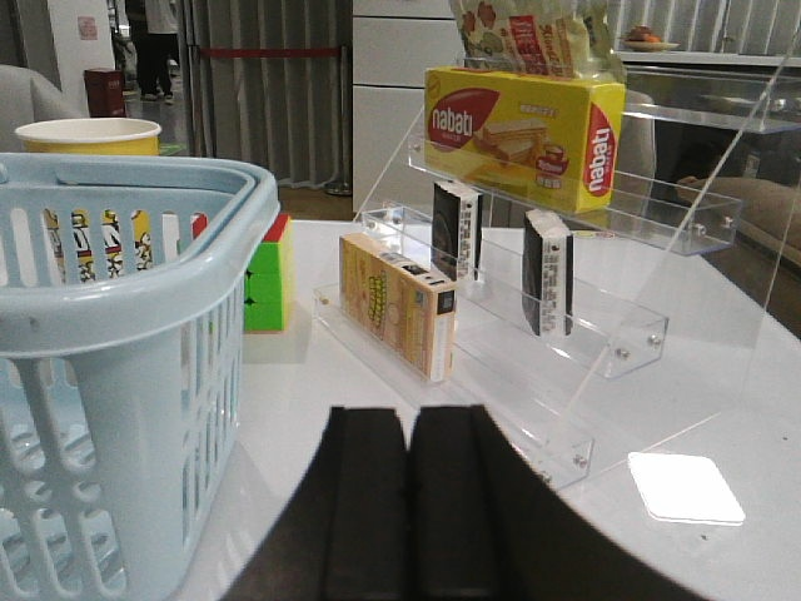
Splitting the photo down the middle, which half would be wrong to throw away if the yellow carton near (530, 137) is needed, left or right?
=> Right
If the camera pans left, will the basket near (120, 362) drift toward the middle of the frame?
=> Yes
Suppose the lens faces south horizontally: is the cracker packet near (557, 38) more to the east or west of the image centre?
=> West
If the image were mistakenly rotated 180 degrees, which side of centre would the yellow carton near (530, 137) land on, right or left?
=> Left
